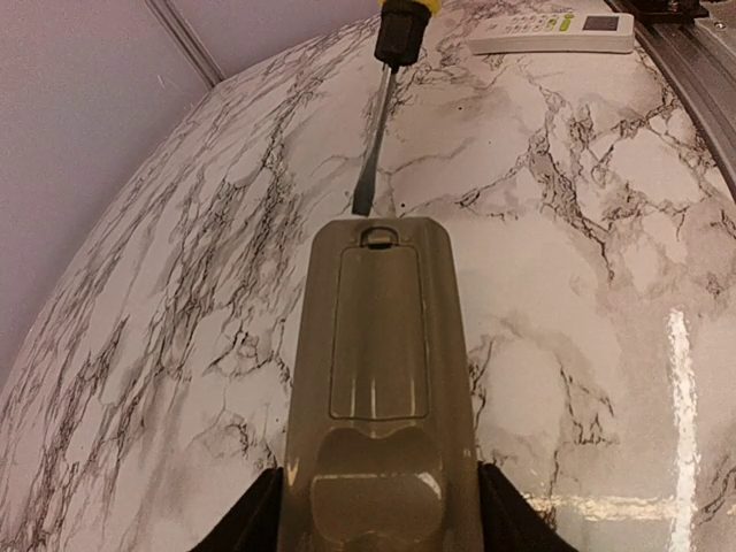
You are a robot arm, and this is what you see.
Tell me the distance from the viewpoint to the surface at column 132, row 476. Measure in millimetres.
Its depth is about 166 mm.

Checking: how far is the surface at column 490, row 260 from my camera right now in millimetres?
The camera is 156 mm from the surface at column 490, row 260.

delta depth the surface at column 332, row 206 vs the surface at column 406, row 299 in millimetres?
117 mm farther.

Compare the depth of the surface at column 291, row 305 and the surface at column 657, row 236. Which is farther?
The surface at column 291, row 305, it's more distant.

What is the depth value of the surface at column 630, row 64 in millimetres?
Close to 195 mm.

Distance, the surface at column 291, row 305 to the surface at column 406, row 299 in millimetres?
The distance is about 96 mm.

